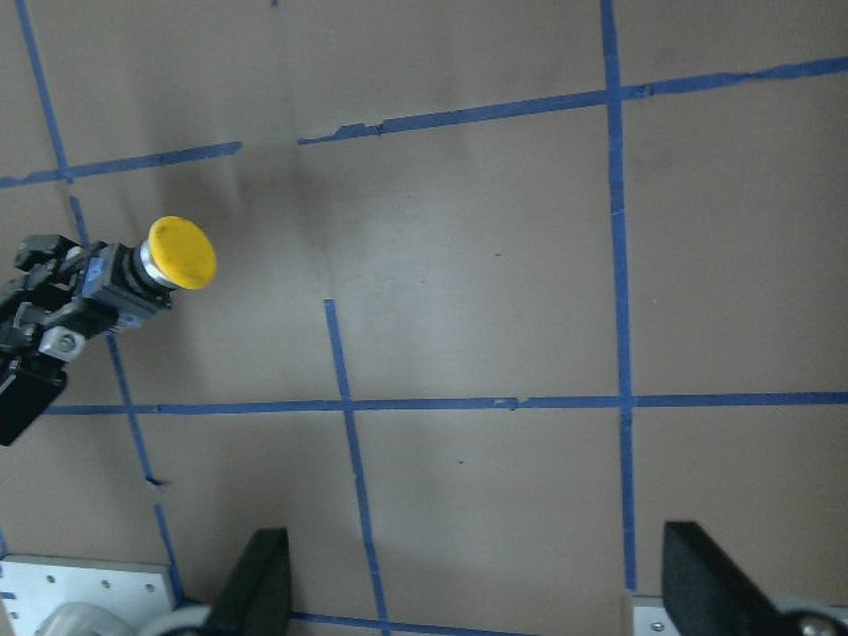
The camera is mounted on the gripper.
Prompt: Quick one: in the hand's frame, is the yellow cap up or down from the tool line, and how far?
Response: The yellow cap is 8.1 cm up.

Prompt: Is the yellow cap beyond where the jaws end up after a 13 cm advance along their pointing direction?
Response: yes

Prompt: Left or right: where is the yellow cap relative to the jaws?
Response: Left, I think.

